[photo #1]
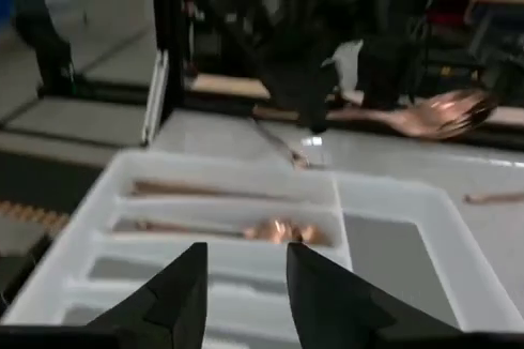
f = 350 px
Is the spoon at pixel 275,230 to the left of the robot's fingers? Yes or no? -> No.
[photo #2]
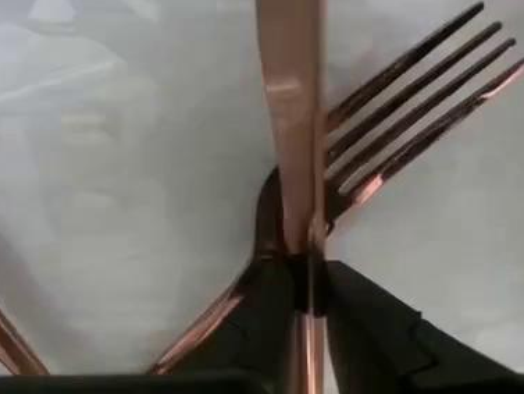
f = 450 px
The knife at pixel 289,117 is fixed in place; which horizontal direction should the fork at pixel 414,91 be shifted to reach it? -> left
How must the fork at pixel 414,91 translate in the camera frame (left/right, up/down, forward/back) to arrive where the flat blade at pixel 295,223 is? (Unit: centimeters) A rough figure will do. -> left 3; down 3; back 0
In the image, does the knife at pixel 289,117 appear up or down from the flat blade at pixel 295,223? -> up
